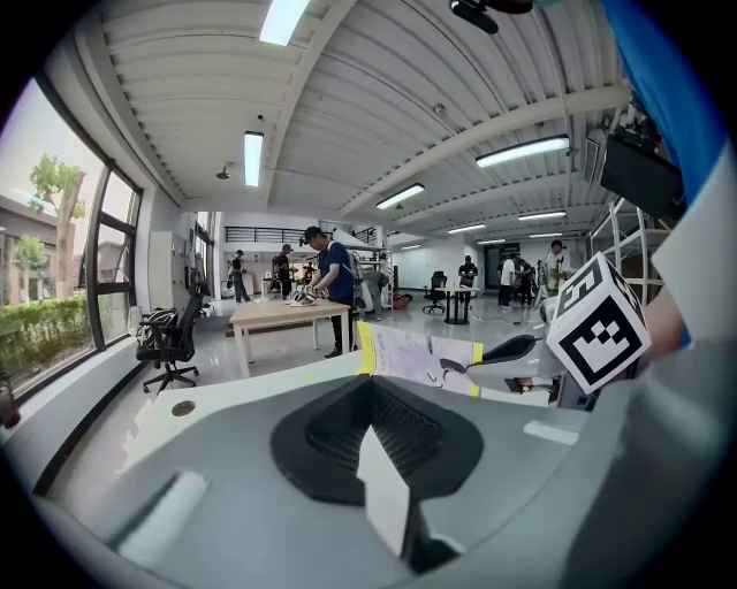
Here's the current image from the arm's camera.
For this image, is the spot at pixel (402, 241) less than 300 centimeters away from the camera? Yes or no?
no

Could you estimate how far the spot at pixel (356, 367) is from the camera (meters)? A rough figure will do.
I'd say 0.48 meters.

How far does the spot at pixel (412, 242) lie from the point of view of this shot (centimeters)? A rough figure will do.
Estimated at 568 centimeters.

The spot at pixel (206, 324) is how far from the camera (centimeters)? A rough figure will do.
The spot at pixel (206, 324) sits about 291 centimeters away.

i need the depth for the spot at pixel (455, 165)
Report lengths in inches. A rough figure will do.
I'd estimate 94 inches.

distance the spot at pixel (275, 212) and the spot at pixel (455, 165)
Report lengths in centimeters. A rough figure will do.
Roughly 390 centimeters.

